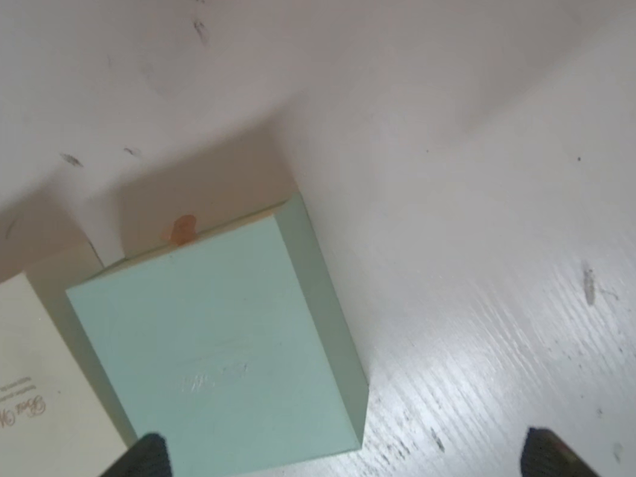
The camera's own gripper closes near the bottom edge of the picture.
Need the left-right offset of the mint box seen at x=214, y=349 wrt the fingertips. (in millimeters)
45 mm to the left

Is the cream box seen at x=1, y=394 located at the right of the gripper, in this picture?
no

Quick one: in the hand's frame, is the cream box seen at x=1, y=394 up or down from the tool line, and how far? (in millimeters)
46 mm down

